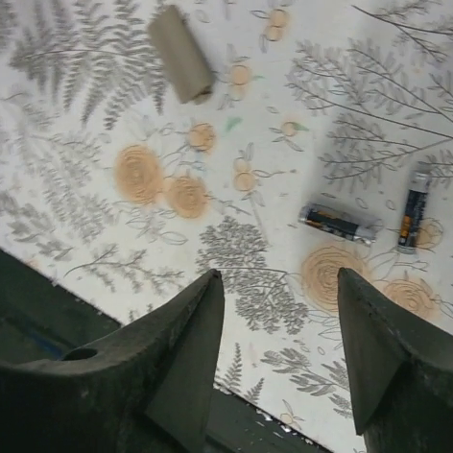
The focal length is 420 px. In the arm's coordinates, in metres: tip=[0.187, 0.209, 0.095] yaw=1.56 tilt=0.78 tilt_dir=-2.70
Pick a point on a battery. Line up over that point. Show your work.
Battery: pixel (316, 215)
Where the gripper would land: (341, 235)
Offset right in the picture ≈ -0.015 m
Offset up in the picture ≈ 0.010 m
Picture right, in the arm's axes = (cos(yaw), sin(yaw)) = (cos(1.56), sin(1.56)) = (0.011, 1.000)
Picture up, in the arm's axes = (-sin(yaw), cos(yaw)) = (-1.000, 0.011)
Move = offset right × picture right + offset up × picture up = -0.015 × (0.011, 1.000) + 0.010 × (-1.000, 0.011) = (-0.010, -0.015) m
Target = tip + move = (0.187, 0.209) + (-0.010, -0.015) = (0.177, 0.194) m
Distance to move = √((-0.010)² + (-0.015)²) = 0.018 m
Lined up before moving (within 0.02 m)? 0.018 < 0.02, so yes
